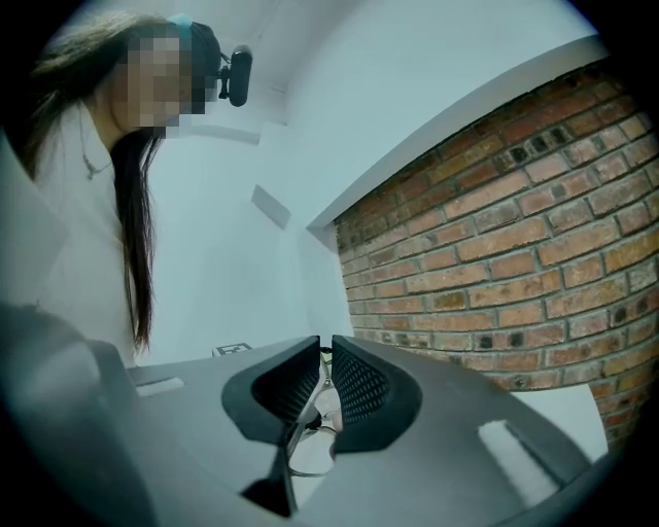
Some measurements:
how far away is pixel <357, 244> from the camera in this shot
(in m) Approx. 0.649 m
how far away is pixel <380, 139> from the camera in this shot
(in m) Approx. 0.346 m
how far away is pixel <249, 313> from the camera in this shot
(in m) Approx. 0.578 m
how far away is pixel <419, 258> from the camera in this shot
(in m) Approx. 0.431 m
